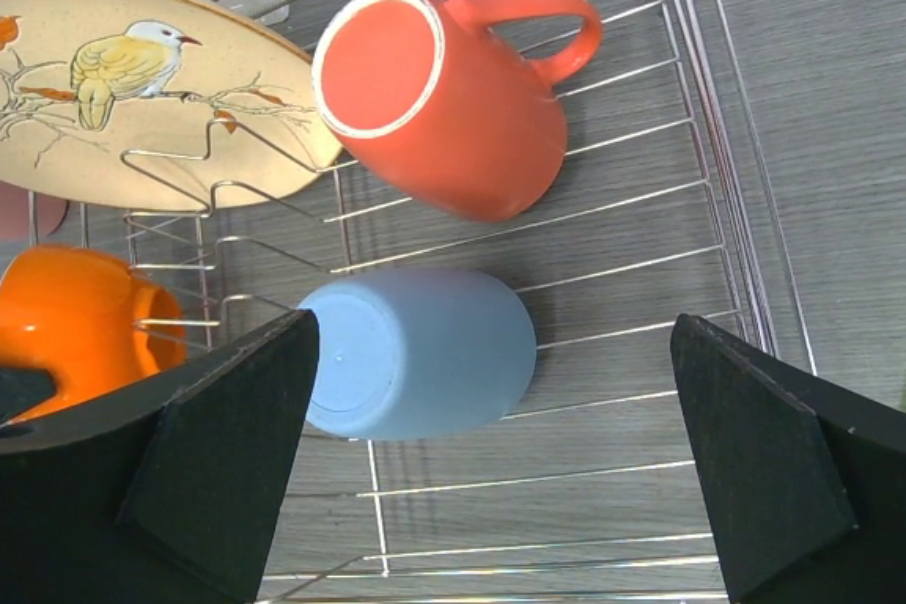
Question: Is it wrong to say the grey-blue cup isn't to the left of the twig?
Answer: no

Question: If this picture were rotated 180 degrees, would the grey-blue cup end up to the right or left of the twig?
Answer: left

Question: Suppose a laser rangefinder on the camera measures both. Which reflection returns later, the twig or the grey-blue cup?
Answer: the twig

